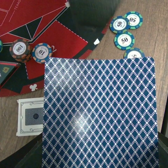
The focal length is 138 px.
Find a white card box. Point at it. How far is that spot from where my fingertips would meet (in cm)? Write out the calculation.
Where the fingertips would meet: pixel (100, 135), depth ≈ 9.5 cm
White card box: pixel (29, 116), depth ≈ 23.8 cm
Ahead = object depth - fingertip depth = 23.8 - 9.5 = 14.3 cm
Right of the fingertips ≈ -12.2 cm
Down from the fingertips ≈ 2.0 cm
Total distance = sqrt(ahead^2 + right^2 + down^2) = sqrt(14.3^2 + (-12.2)^2 + 2.0^2) = 18.9 cm
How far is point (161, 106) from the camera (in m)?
0.25
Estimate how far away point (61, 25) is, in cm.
28.5
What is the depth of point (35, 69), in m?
0.27
